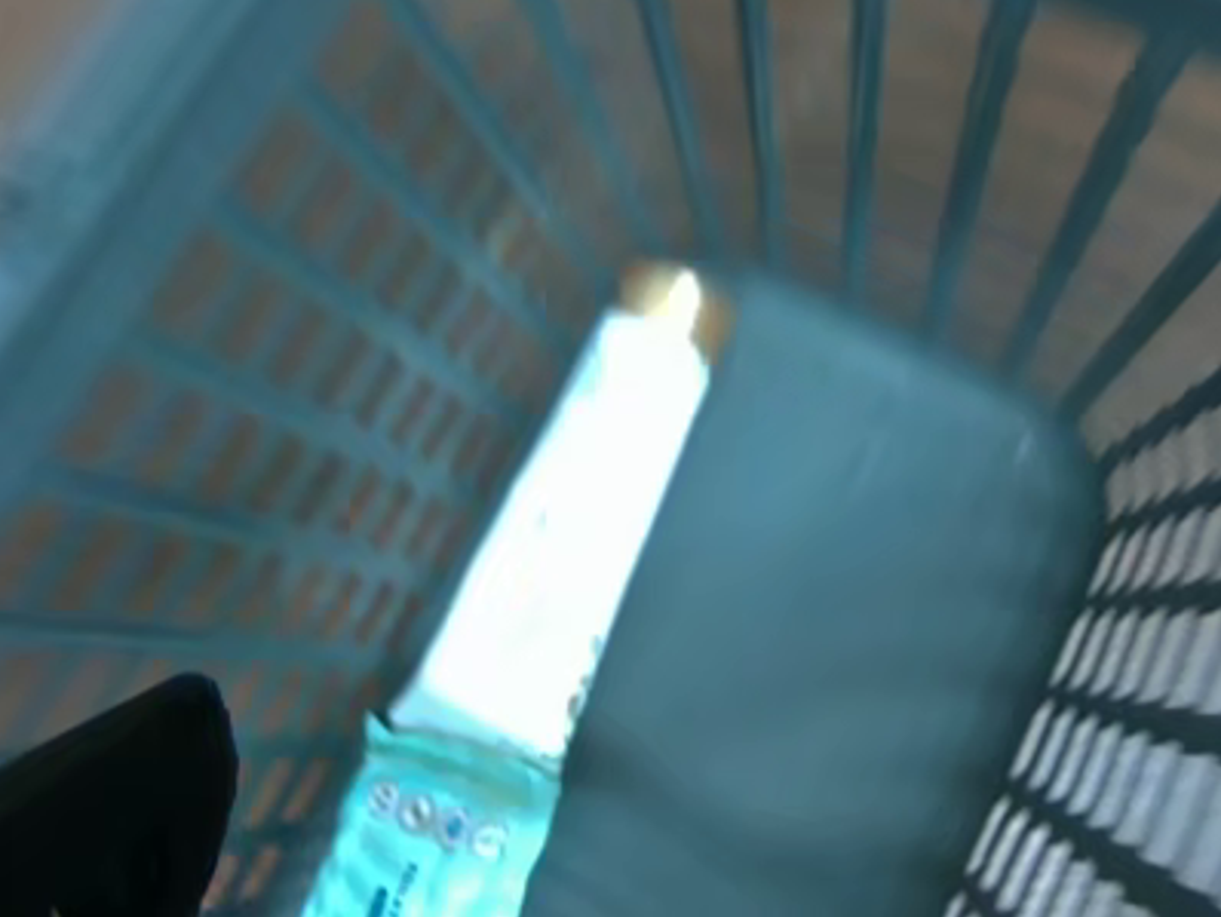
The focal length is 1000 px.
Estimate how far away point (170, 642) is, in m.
0.287
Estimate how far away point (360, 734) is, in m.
0.406
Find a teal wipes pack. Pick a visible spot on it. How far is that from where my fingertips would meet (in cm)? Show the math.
Where the fingertips would meet: pixel (738, 733), depth ≈ 9.5 cm
Teal wipes pack: pixel (446, 811), depth ≈ 39.6 cm
Ahead = object depth − fingertip depth = 39.6 − 9.5 = 30.1 cm
Right of the fingertips ≈ -12.0 cm
Down from the fingertips ≈ 13.8 cm
Total distance = √(ahead² + right² + down²) = √(30.1² + (-12.0)² + 13.8²) = 35.2 cm
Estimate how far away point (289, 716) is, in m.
0.362
